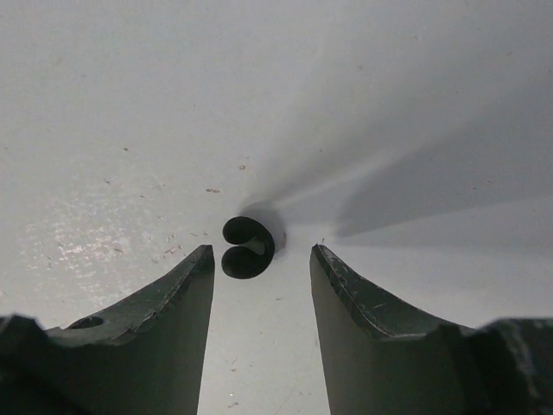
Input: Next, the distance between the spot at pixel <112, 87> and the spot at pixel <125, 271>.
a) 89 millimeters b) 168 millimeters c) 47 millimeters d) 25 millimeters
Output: a
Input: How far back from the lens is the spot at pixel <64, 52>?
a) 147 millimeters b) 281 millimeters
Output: a
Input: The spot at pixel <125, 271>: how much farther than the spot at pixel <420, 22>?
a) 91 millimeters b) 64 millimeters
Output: b
